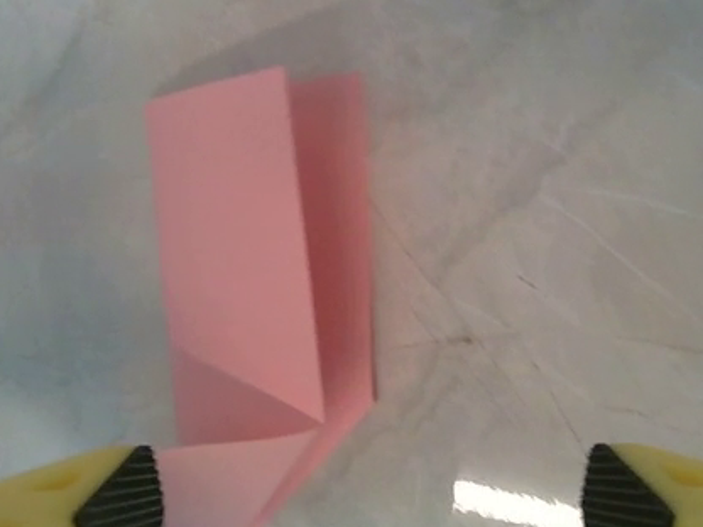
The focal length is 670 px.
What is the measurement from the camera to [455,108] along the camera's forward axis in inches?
6.55

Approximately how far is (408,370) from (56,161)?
18.9 centimetres

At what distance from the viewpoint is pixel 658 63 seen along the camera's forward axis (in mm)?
136

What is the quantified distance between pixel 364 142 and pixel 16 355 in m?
0.239

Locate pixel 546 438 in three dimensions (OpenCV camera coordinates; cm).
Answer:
(4.8, 4.3, 16.5)

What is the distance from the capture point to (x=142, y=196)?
252mm

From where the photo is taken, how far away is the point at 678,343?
0.468 ft

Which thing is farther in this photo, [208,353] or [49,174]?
[49,174]

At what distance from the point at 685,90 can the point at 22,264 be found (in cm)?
29.2

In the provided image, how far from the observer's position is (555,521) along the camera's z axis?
16.7cm

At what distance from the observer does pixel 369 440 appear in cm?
20.0

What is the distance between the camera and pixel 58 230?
29.3 cm

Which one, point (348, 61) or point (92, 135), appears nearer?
point (348, 61)

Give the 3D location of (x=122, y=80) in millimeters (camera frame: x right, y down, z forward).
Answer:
(-87, -70, 249)

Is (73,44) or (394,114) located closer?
(394,114)

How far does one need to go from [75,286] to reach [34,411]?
3.20 inches

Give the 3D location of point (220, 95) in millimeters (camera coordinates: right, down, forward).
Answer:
(-42, -55, 213)

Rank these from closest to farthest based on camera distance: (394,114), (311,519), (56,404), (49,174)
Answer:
(394,114), (311,519), (49,174), (56,404)

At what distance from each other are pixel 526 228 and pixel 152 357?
0.164 m

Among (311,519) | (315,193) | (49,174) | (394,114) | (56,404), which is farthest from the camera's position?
(56,404)

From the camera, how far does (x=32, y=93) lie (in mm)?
290

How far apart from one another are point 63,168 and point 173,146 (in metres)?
0.080

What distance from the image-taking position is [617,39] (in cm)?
14.0
